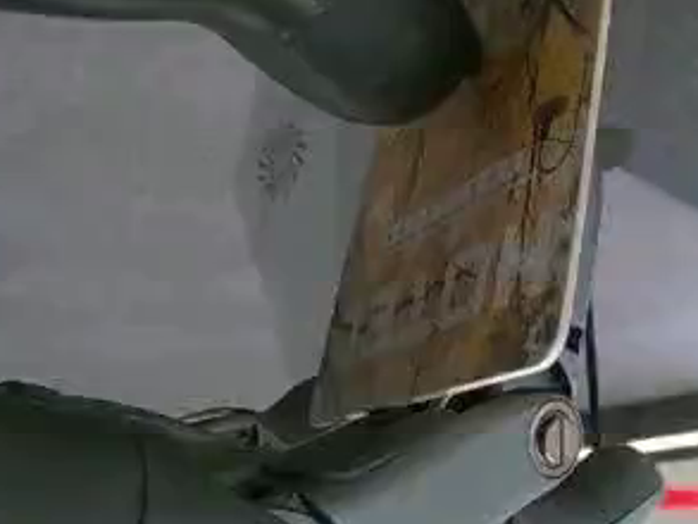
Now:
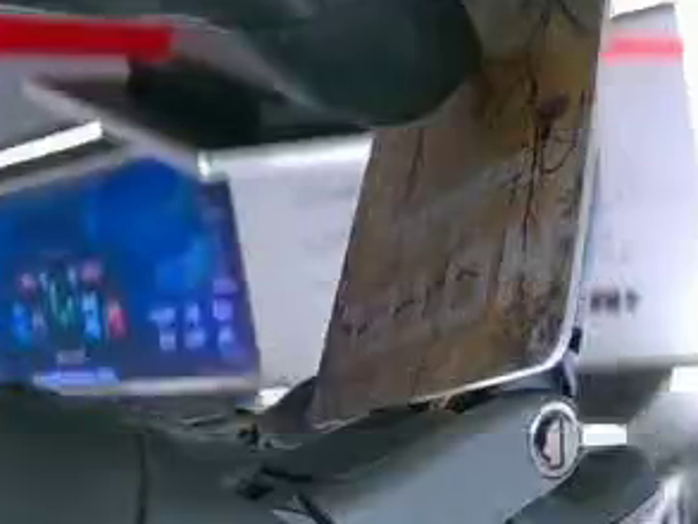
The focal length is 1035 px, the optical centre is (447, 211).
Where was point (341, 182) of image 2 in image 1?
out of view
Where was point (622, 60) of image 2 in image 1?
out of view
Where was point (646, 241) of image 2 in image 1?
out of view
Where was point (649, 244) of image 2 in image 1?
out of view
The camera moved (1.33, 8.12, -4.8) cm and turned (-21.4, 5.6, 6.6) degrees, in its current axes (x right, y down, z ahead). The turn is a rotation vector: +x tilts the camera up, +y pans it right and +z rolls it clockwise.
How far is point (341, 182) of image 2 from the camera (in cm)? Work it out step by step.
Same point in image 1: out of view, so can't triangulate
Depth by eye: about 531.0 cm
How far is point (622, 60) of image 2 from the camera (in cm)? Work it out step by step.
Same point in image 1: out of view, so can't triangulate
Depth by eye: about 487.5 cm
